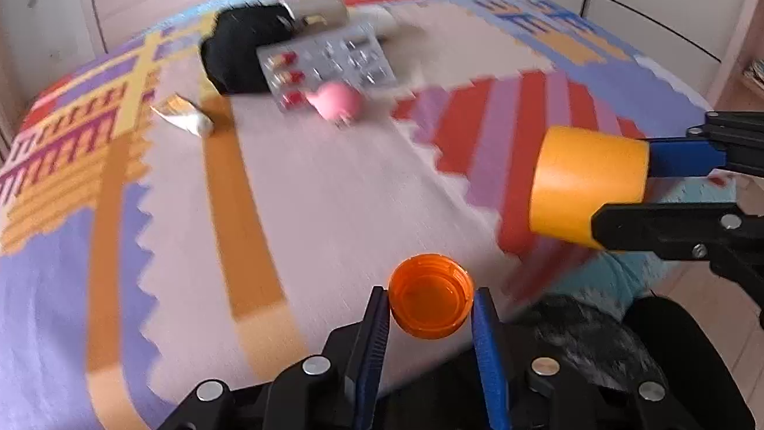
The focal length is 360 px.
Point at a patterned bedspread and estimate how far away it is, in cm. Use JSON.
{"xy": [144, 259], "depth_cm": 13.9}
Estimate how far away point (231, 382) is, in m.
0.114
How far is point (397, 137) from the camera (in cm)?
21.3
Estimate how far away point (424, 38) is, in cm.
31.8
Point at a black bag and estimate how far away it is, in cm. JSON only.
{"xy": [241, 28], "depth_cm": 20.0}
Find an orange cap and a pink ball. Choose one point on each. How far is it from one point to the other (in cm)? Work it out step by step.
Orange cap: at (428, 288), depth ≈ 12.6 cm
Pink ball: at (338, 102), depth ≈ 20.2 cm
Offset across the image ≈ 10.8 cm
Depth offset = 20.2 − 12.6 = 7.6 cm
Distance = √(offset across the image² + depth offset²) = √(10.8² + 7.6²) = 13.2 cm
